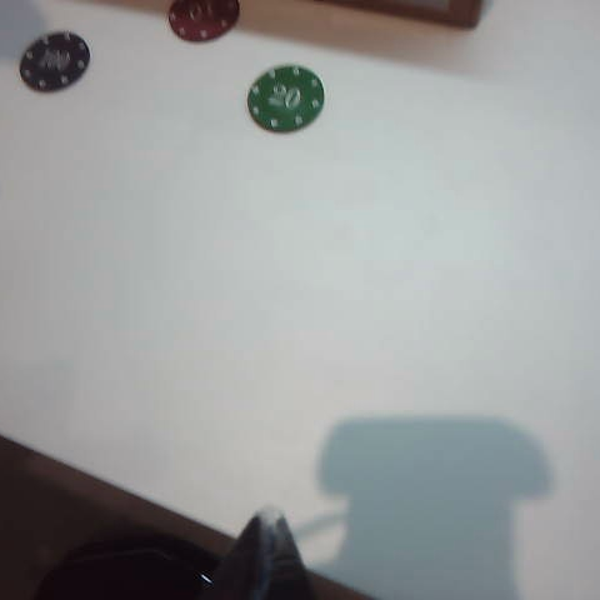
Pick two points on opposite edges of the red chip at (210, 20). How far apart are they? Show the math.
Real size: about 3.7 cm
Edges: (169, 20), (235, 20)
Size in the image = 235 - 169 = 66 px
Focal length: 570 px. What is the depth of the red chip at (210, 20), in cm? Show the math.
Depth = focal length * real size / size in the image = 570 * 3.7 / 66 = 32.0 cm
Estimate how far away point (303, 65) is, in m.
0.293
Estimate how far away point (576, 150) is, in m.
0.262
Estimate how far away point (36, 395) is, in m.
0.250
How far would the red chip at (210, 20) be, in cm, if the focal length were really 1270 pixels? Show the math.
Depth = focal length * real size / size in the image = 1270 * 3.7 / 66 = 71.2 cm
